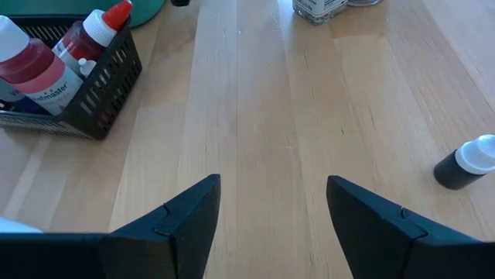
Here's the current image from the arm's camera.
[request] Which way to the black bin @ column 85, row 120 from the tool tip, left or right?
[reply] Measured against the claw, the black bin @ column 85, row 120 lies left.
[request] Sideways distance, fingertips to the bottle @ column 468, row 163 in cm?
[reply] Lining my fingers up with the bottle @ column 468, row 163 takes a sideways move of 11.0 centimeters right.
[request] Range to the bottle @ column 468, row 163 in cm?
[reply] The range from the camera to the bottle @ column 468, row 163 is 13.6 centimeters.
